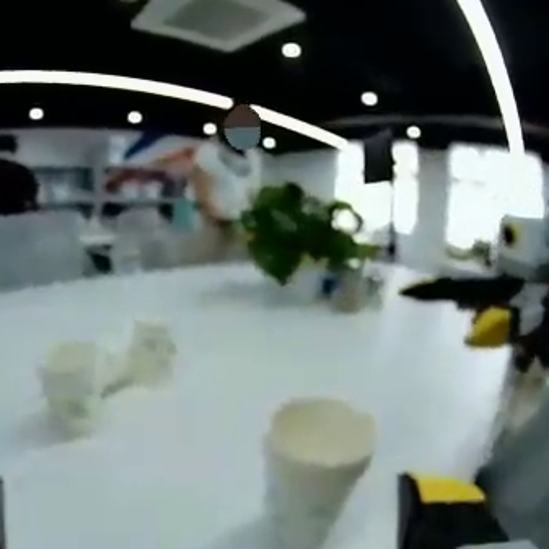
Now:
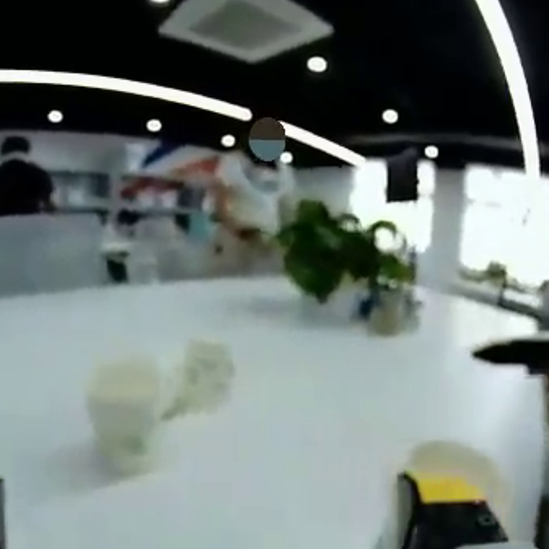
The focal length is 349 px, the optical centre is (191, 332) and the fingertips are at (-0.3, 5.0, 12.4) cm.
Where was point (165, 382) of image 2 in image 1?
[105, 358]
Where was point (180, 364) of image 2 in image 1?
[126, 343]
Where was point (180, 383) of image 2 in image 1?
[124, 361]
